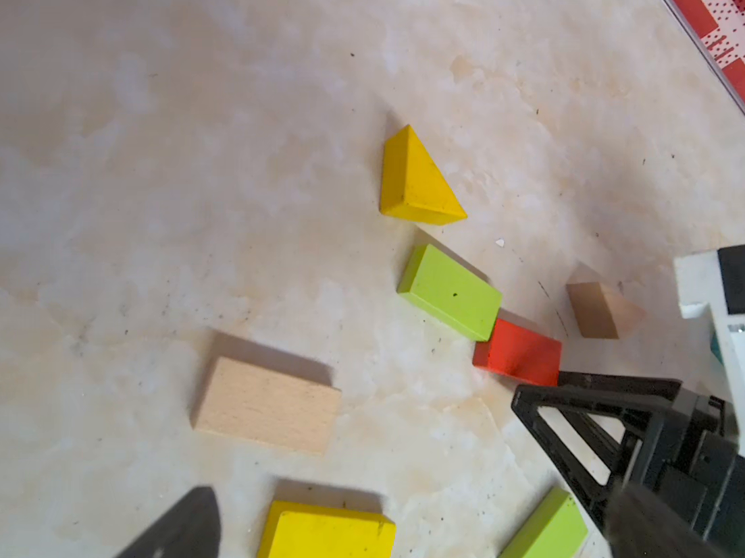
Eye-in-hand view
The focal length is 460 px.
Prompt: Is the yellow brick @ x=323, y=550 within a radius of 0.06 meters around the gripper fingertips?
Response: No

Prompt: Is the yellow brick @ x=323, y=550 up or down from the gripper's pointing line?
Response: Down

